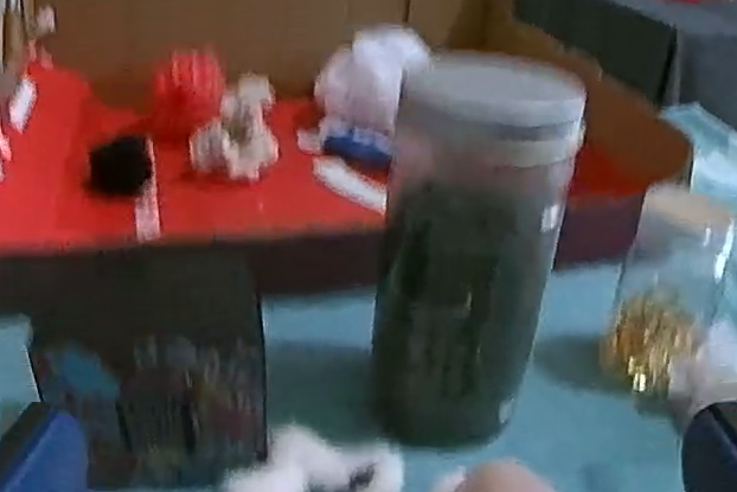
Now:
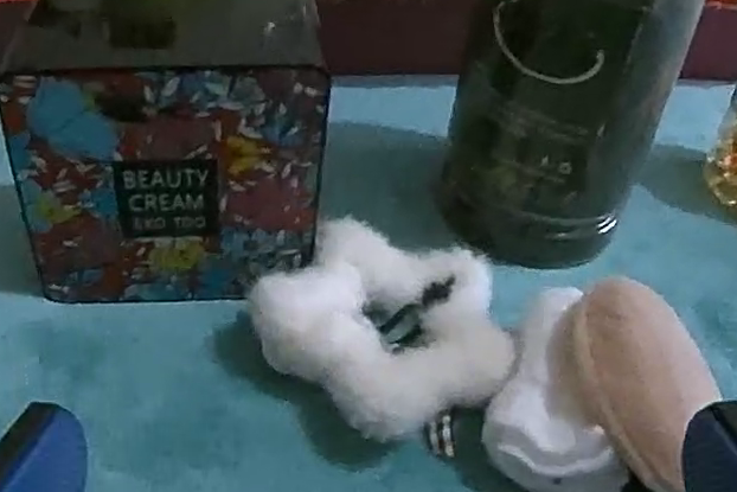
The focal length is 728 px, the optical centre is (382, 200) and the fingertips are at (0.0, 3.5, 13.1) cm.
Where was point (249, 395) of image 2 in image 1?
out of view
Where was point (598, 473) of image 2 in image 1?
out of view
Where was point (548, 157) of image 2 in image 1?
[444, 367]
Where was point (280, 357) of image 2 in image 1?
out of view
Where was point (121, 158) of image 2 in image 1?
[120, 397]
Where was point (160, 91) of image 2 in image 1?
[145, 355]
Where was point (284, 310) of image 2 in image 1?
out of view
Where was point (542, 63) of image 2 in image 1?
[432, 298]
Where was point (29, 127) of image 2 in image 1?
[52, 372]
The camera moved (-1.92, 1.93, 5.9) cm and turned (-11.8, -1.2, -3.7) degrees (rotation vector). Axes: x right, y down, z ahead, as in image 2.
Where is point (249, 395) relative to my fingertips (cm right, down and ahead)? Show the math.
Same point in image 1: out of view, so can't triangulate
Estimated depth ≈ 15.3 cm
Right of the camera = (x - centre x) · depth / focal length = (249 - 382) · 15.3 / 728 = -2.8 cm
Down from the camera = (y - centre y) · depth / focal length = (395 - 200) · 15.3 / 728 = 4.1 cm
From the fingertips = (right, down, depth) - fingertips = (-2.8, 4.1, 15.3) - (0.0, 3.5, 13.1) = (-2.8, 0.6, 2.2) cm
Between the fingers? no
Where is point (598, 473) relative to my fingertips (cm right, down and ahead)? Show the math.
Same point in image 1: out of view, so can't triangulate
Estimated depth ≈ 13.0 cm
Right of the camera ≈ 4.2 cm
Down from the camera ≈ 5.3 cm
From the fingertips = (right, down, depth) - fingertips = (4.2, 5.3, 13.0) - (0.0, 3.5, 13.1) = (4.2, 1.8, -0.1) cm
Between the fingers? maybe
